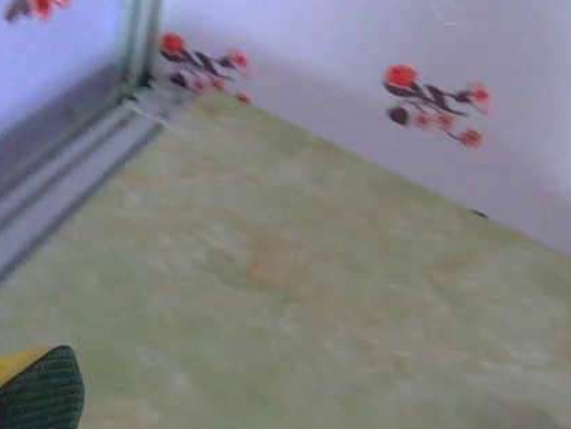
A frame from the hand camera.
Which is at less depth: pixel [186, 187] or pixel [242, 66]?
Pretty sure it's pixel [186, 187].
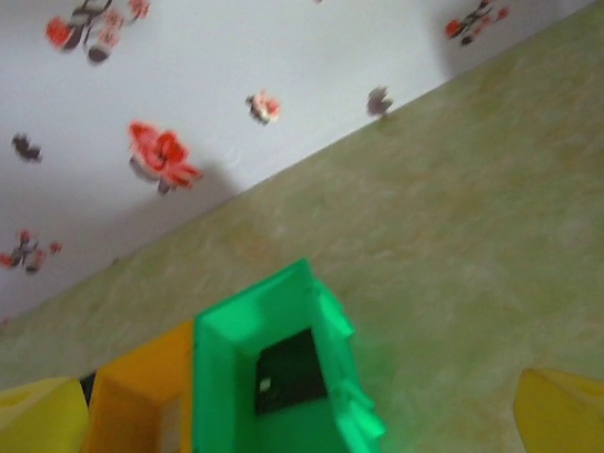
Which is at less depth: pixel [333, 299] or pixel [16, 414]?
Pretty sure it's pixel [16, 414].
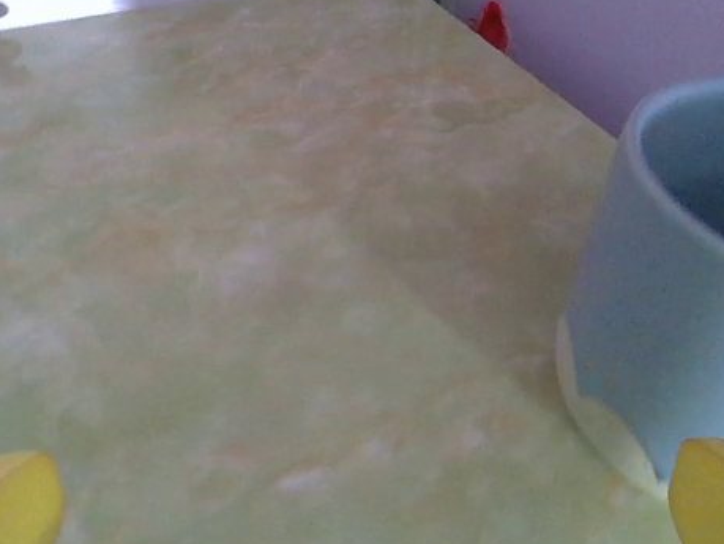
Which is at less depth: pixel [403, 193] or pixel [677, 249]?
Pretty sure it's pixel [677, 249].
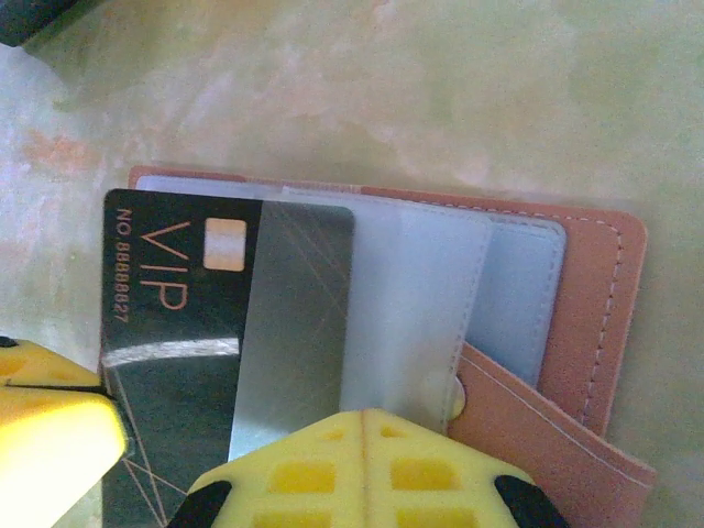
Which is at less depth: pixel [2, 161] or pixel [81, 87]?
Pretty sure it's pixel [81, 87].
